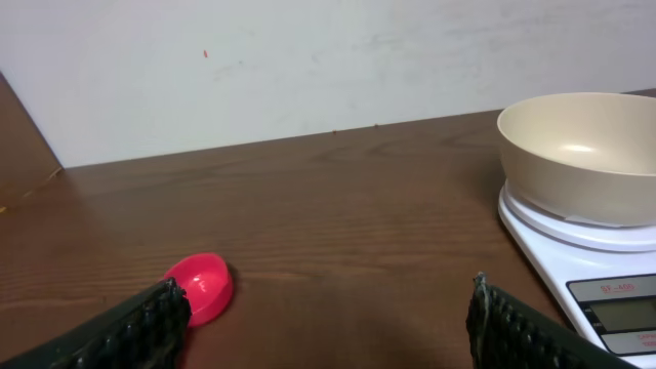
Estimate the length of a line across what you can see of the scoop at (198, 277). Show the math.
Physical size ≈ 6.2 cm
Edges: (188, 257), (218, 316)
Size in the image = √((218 − 188)² + (316 − 257)²) = 66 px
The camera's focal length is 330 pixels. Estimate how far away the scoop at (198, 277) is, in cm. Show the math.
Depth = focal length × physical size ÷ size in the image = 330 × 6.2 ÷ 66 = 31.0 cm
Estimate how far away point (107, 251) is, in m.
0.396
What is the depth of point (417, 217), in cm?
37.3
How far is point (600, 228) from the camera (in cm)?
26.7
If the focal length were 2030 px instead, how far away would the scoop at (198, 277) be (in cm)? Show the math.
Depth = focal length × physical size ÷ size in the image = 2030 × 6.2 ÷ 66 = 190.7 cm
